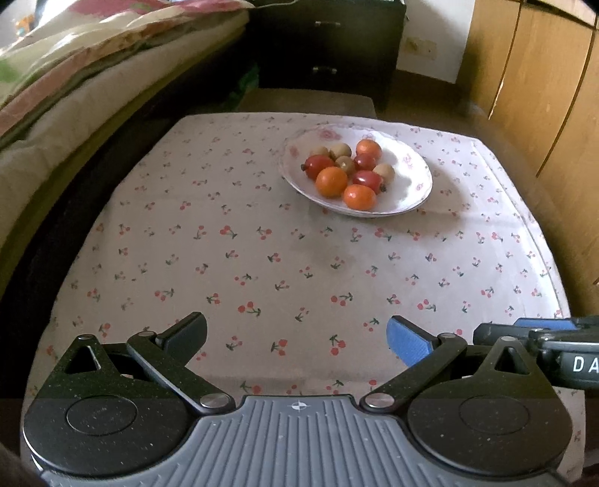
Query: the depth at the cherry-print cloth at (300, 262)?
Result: 26.3cm
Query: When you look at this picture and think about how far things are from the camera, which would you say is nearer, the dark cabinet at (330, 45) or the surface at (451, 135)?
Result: the surface at (451, 135)
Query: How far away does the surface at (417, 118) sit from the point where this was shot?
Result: 105.8cm
